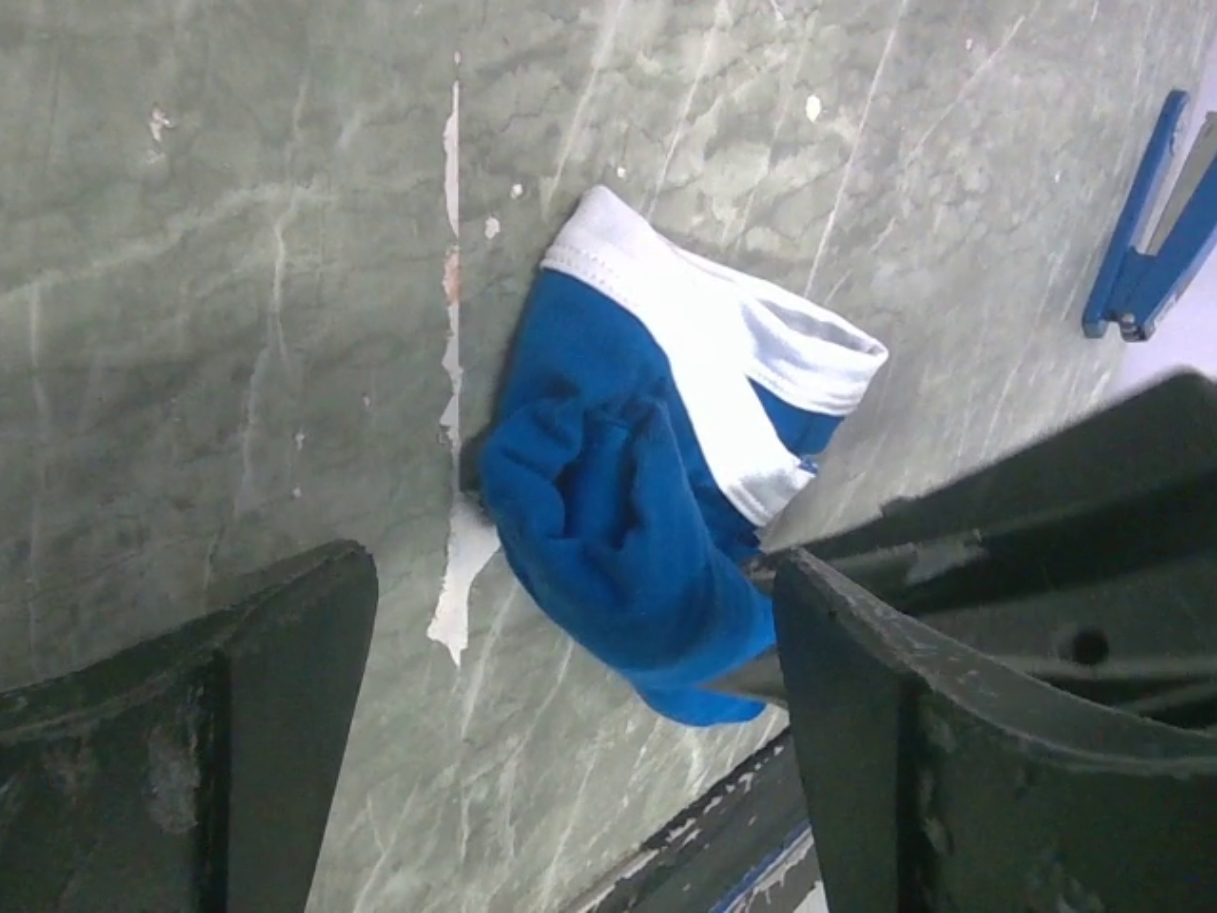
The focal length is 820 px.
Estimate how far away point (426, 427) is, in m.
0.156
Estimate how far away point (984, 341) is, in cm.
36.5
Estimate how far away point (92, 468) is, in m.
0.115
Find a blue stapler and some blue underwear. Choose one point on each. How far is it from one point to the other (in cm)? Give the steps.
Blue stapler: pixel (1181, 210), depth ≈ 46.5 cm
Blue underwear: pixel (639, 495), depth ≈ 15.9 cm
Difference across the image ≈ 35.7 cm
Depth difference = 46.5 - 15.9 = 30.6 cm
Straight-line distance = sqrt(difference across the image^2 + depth difference^2) = sqrt(35.7^2 + 30.6^2) = 47.0 cm
